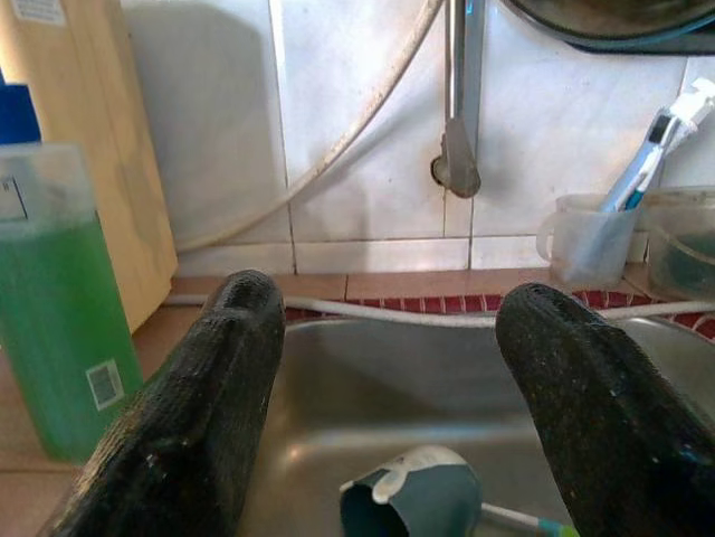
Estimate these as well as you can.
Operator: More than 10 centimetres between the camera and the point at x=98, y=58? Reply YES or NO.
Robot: YES
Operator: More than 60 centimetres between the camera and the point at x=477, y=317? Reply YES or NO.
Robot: NO
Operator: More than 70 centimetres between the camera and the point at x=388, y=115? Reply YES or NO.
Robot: NO
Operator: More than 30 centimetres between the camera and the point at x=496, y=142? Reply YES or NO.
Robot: YES
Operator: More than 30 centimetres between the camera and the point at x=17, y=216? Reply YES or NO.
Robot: NO
